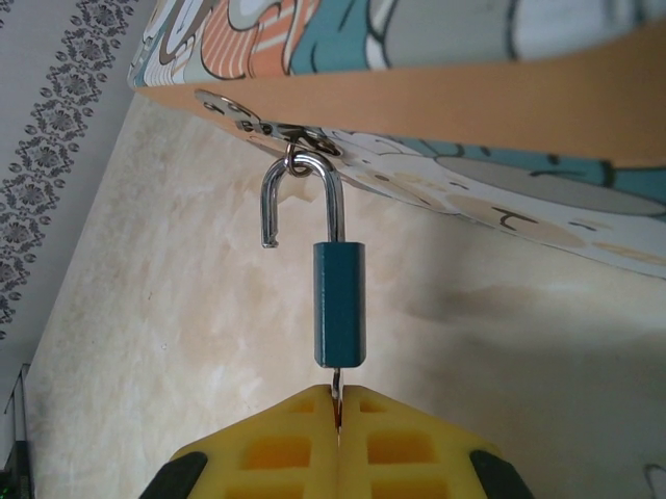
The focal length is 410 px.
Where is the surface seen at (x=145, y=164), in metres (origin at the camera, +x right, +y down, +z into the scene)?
(-0.189, -0.090, 0.409)

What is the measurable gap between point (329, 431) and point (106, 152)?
2.325ft

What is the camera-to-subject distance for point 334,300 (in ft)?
0.262

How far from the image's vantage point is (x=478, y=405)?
0.092 m

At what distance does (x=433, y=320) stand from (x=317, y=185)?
0.267ft

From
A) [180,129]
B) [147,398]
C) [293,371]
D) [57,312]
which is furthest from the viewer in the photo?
[57,312]

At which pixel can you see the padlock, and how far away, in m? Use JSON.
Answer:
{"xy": [338, 301], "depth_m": 0.080}

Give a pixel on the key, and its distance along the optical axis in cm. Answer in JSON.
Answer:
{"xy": [337, 395], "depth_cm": 8.6}

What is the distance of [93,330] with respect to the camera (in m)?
0.366

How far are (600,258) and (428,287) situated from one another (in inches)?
1.70

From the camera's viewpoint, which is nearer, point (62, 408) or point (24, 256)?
point (62, 408)

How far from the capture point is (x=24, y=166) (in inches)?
23.13

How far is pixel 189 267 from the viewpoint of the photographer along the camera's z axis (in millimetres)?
241

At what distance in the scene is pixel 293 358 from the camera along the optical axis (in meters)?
0.146

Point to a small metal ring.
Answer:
(288,158)

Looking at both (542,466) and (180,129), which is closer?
(542,466)

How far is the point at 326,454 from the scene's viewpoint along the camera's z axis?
63mm

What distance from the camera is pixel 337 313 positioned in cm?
8.0

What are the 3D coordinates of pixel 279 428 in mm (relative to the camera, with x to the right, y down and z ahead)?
(-9, 31, 71)

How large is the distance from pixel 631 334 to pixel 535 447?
0.095 feet

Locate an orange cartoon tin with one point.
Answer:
[468, 78]
